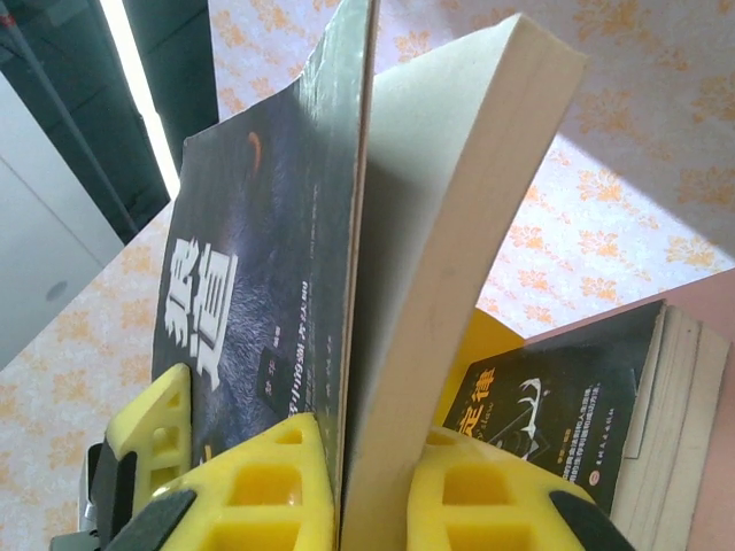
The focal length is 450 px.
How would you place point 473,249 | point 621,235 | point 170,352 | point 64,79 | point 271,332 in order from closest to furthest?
point 473,249, point 271,332, point 170,352, point 621,235, point 64,79

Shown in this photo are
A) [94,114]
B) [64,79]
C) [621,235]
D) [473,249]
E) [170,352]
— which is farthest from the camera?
[94,114]

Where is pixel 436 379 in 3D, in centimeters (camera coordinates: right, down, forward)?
(1.0, 1.6, 6.6)

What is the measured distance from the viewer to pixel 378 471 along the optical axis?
6.7 cm

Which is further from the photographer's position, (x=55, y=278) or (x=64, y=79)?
(x=55, y=278)

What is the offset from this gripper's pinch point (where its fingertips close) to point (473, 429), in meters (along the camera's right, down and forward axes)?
(0.068, 0.072, 0.209)

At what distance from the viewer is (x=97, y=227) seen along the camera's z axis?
2607mm

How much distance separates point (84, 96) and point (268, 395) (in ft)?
8.829

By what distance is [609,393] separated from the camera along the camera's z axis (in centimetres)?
19.9

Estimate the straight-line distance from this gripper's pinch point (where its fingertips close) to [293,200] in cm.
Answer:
5.9

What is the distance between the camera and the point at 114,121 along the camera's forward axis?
2.466 m

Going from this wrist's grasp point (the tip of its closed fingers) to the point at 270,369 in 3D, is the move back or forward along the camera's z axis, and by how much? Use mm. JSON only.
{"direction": "forward", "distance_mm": 21}

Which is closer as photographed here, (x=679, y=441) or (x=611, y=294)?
(x=679, y=441)

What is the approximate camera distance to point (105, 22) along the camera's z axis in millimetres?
1928

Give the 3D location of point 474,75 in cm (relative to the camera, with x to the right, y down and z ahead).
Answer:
(1.4, -2.7, 6.1)

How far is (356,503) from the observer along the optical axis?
2.65 inches

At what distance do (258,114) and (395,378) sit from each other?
10.9 cm

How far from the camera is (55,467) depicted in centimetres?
64.9

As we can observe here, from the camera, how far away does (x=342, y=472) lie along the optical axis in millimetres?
67

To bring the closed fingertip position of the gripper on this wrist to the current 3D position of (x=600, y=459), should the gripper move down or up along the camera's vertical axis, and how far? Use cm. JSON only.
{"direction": "down", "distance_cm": 4.2}

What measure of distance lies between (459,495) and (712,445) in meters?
0.173

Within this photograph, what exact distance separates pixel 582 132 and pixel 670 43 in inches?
4.27

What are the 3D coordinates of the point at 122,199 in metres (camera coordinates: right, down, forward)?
(-1.602, -0.466, 2.859)

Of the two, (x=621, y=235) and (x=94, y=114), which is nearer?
(x=621, y=235)

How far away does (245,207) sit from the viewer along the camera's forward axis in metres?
0.143

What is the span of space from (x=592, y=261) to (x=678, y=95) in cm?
25.0

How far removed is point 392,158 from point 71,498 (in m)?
0.795
